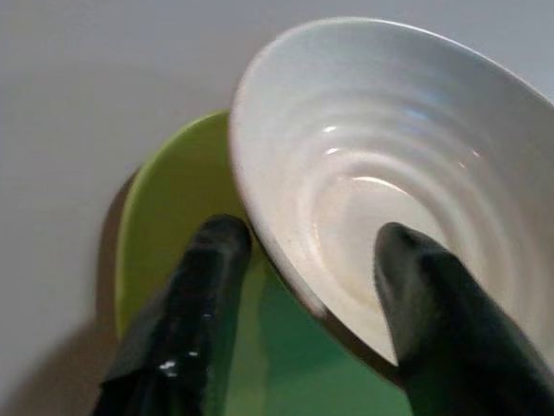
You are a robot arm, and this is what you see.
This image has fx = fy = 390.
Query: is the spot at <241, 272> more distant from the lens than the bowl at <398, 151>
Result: no
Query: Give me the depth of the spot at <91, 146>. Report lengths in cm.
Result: 14.7cm from the camera.
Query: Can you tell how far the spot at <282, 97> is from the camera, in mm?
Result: It's 144mm away.
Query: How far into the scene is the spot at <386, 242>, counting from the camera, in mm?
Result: The spot at <386, 242> sits about 95mm away.
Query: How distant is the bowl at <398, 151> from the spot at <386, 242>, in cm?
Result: Somewhere around 9.5cm.
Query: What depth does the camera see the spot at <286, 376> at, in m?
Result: Looks like 0.109m.
